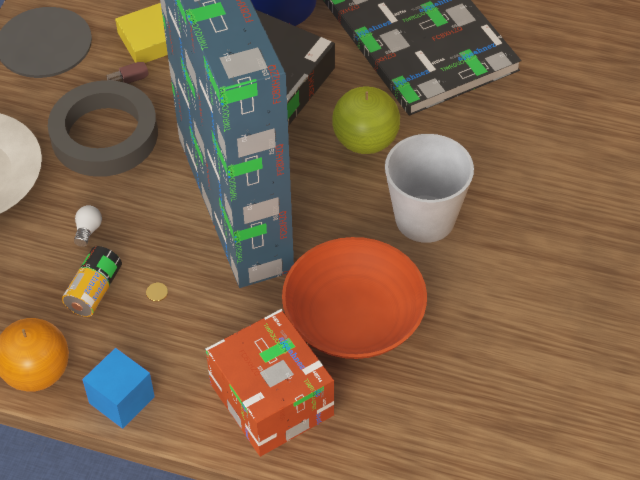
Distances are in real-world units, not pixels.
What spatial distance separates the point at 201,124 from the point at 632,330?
44.6cm

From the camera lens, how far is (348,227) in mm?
1413

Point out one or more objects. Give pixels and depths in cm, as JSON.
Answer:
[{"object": "bowl", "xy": [354, 297], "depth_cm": 135.8}, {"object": "battery", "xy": [92, 281], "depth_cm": 133.9}]

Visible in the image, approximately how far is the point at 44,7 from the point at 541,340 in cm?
68.0

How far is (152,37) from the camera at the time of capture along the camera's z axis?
1.540 m

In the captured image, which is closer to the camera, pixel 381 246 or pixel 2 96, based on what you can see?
pixel 381 246

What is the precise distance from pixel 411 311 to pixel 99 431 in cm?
30.8

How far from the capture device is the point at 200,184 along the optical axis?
1423 millimetres

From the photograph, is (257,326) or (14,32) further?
(14,32)

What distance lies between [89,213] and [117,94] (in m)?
0.159

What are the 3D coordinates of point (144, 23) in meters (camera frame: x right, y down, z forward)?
(-0.192, -0.236, 1.552)

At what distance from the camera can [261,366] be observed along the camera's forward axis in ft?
4.083

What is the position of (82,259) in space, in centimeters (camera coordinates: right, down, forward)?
(-23.3, 1.9, 139.3)

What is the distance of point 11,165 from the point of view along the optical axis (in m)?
1.459

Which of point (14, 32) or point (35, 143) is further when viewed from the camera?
point (14, 32)

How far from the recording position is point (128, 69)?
1.525m

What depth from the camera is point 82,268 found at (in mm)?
1349

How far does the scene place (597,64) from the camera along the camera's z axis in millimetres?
1541
